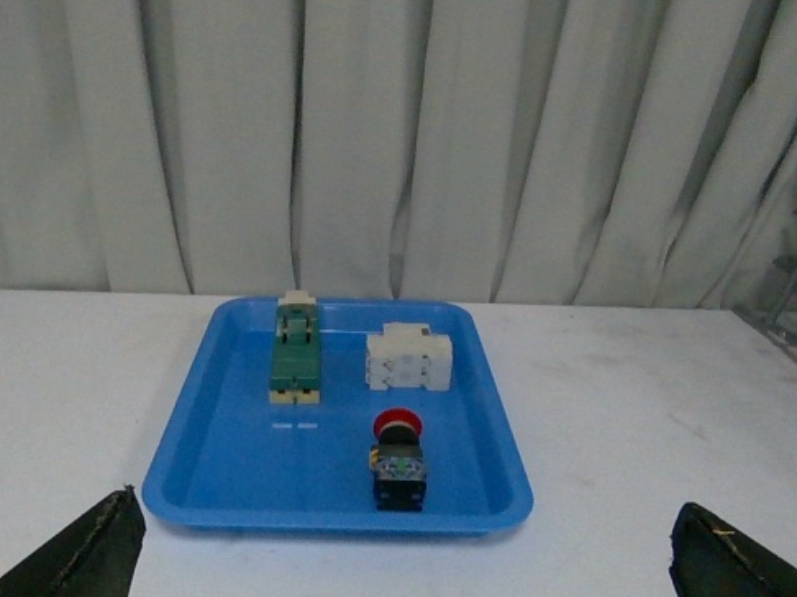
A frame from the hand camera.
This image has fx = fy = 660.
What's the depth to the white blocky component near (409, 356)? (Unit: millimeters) 581 millimeters
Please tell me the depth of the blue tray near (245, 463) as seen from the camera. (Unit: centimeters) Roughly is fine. 51 centimeters
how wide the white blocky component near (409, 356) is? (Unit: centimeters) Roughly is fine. 7 centimeters
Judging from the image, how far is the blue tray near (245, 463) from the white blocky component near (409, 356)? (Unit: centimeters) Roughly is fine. 17 centimeters
